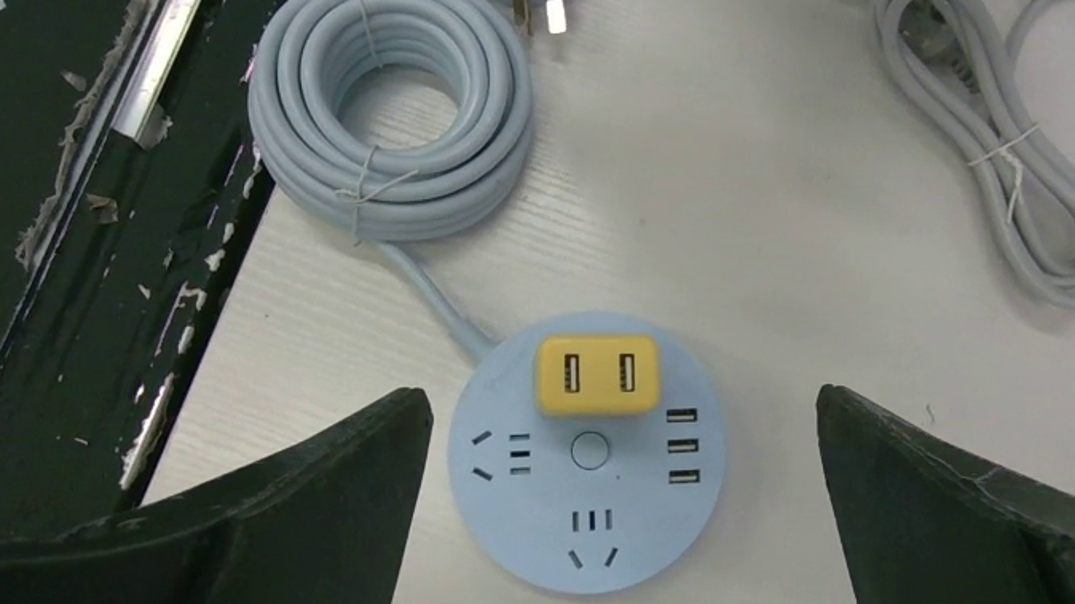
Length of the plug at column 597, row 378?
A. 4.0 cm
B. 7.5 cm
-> A. 4.0 cm
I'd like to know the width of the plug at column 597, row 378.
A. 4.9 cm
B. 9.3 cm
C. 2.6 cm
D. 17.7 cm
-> C. 2.6 cm
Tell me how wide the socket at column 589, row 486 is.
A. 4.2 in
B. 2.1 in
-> A. 4.2 in
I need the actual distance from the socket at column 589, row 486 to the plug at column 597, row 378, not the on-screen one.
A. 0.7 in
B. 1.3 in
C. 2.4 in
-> C. 2.4 in
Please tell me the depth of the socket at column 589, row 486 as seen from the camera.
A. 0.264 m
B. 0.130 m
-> A. 0.264 m
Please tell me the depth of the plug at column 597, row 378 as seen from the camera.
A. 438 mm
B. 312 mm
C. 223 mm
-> C. 223 mm
